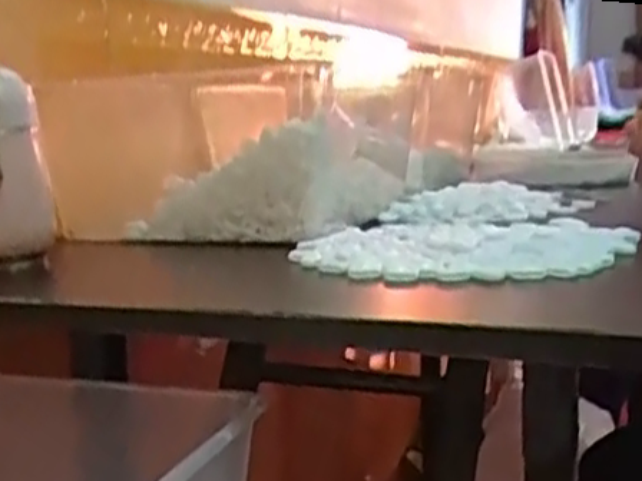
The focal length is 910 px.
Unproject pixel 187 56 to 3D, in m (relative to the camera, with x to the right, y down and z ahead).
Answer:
(-0.163, -0.224, 1.105)

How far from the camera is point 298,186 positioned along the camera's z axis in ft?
2.444

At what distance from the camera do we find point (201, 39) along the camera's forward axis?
1.146 meters

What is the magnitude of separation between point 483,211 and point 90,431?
40.2cm

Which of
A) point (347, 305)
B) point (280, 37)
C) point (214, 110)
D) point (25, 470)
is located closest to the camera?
point (347, 305)

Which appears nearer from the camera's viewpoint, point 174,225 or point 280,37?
point 174,225

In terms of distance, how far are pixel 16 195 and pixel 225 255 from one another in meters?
0.168

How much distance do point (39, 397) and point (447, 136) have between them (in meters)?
1.004

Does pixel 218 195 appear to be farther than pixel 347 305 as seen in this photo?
Yes

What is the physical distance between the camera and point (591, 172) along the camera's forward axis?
1.207 m

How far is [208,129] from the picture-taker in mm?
1077

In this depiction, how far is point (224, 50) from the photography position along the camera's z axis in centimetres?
113.8

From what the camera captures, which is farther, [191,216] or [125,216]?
[125,216]

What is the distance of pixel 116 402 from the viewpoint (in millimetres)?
635

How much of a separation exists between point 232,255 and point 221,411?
16.5 centimetres

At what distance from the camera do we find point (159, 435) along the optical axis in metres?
0.633

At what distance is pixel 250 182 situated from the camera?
0.737 m

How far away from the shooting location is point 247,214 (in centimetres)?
74.9

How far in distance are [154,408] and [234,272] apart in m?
0.133

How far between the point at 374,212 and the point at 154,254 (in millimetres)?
234

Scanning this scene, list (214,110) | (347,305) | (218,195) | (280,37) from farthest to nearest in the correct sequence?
1. (280,37)
2. (214,110)
3. (218,195)
4. (347,305)

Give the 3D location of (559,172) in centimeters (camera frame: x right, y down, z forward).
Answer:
(31.2, -8.9, 119.0)

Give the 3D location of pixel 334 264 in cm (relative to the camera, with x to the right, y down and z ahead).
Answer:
(0.9, 1.6, 62.1)
